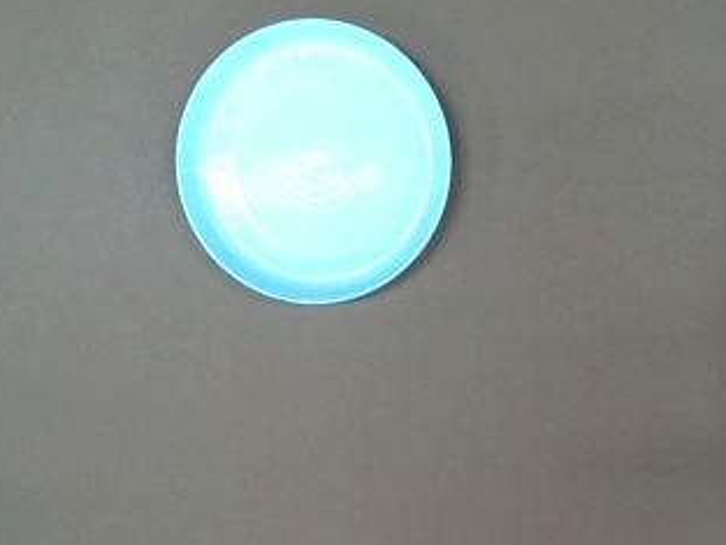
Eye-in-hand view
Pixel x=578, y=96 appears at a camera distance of 59.8 centimeters.
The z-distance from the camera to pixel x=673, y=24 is 58.7 centimeters.
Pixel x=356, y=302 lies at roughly 62.7 centimeters from the camera.
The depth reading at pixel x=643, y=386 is 59.9 centimeters.
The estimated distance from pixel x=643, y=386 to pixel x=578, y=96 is 19.9 centimeters.
